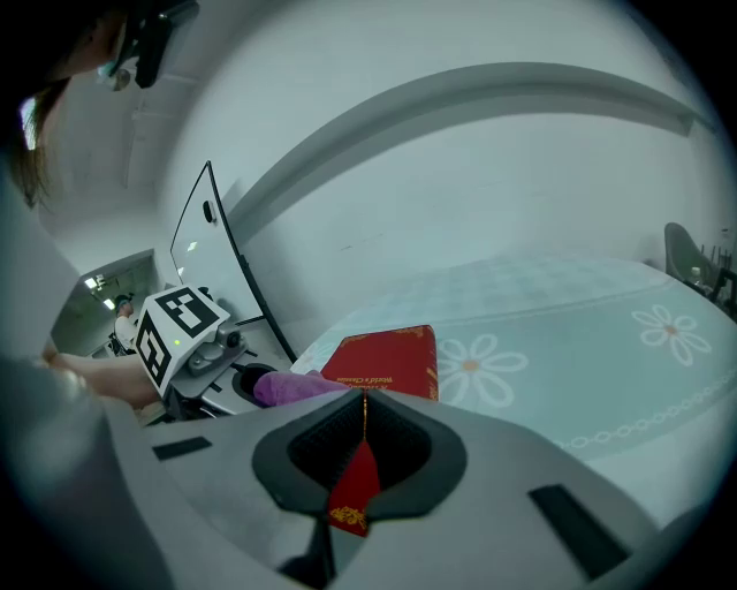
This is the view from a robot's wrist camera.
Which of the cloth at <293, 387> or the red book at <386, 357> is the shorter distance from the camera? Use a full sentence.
In the comparison between the cloth at <293, 387> and the red book at <386, 357>, the closer to the camera is the cloth.
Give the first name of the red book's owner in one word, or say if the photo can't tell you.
Unknown
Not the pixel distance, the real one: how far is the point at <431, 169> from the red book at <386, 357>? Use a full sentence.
The actual distance between the point at <431, 169> and the red book at <386, 357> is close to 74.1 cm.
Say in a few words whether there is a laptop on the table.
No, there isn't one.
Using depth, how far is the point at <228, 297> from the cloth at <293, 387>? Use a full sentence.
Between the point at <228, 297> and the cloth at <293, 387>, the distance is 105.9 cm.
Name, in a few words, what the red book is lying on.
A flower-patterned tablecloth
